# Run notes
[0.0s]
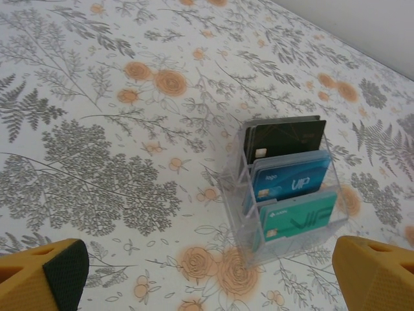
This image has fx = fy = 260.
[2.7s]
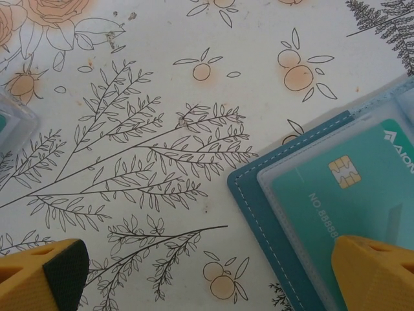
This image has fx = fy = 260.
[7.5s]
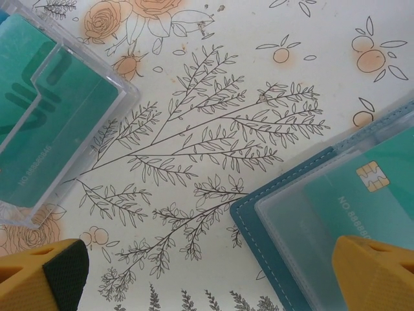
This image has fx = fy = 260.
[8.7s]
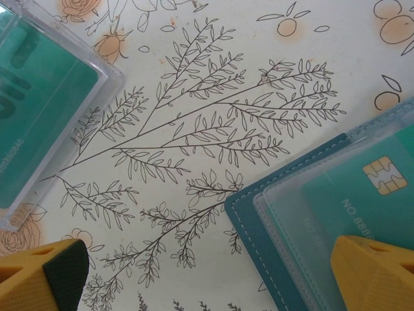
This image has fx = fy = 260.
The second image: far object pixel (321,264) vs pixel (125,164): pixel (125,164)
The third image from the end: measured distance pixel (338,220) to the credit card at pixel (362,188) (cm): 1.5
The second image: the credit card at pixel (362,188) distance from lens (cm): 9.7
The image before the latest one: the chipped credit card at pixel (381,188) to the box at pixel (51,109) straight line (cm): 16.0
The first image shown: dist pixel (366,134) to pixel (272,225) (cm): 26.0
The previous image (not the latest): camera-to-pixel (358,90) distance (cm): 12.4
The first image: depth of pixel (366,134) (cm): 38.4
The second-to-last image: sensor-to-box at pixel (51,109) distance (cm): 12.9
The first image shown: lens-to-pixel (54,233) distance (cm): 20.7
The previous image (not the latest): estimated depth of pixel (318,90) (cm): 12.9
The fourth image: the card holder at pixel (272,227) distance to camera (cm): 10.3
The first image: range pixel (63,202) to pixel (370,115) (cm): 44.6
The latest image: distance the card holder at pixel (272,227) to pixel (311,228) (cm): 1.5
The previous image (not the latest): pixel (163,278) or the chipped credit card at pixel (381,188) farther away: pixel (163,278)
